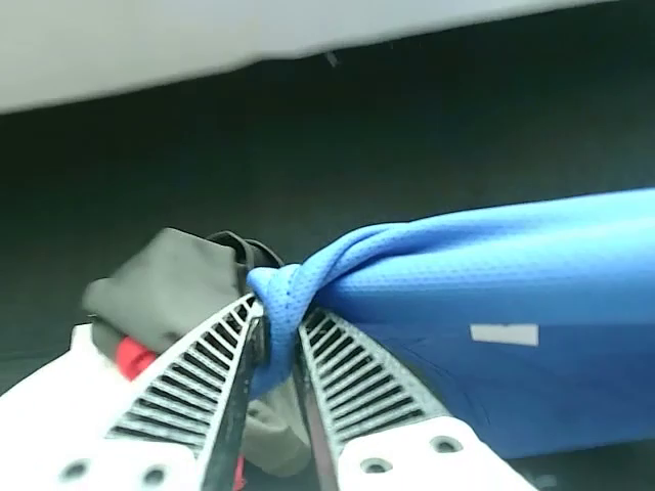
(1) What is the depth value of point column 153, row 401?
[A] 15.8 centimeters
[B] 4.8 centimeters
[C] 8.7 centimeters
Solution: [C]
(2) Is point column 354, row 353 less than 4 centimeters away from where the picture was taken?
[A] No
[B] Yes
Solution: [A]
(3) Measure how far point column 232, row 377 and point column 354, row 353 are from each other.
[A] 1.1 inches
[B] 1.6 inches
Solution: [A]
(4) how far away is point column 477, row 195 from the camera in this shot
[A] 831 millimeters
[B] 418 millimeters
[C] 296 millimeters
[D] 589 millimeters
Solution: [B]
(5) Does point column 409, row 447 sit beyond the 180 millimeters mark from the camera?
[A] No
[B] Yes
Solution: [A]
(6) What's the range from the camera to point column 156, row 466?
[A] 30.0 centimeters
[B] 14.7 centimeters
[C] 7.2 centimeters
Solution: [C]
